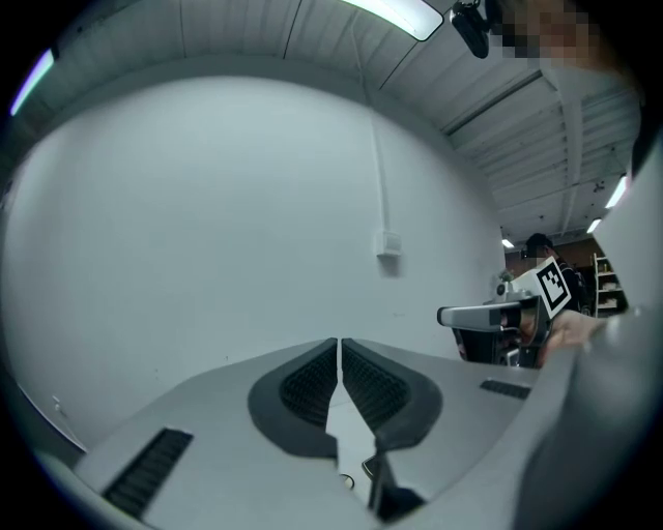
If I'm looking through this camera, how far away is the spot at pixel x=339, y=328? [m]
0.479 m.
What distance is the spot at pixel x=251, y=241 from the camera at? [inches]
16.2 in.
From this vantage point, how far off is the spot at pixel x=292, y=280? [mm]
444 mm.
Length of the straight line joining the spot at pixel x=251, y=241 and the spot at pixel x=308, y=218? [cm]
18.6 cm.
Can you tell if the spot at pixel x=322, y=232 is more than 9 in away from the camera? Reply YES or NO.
YES.
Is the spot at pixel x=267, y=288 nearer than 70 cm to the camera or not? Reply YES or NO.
YES.
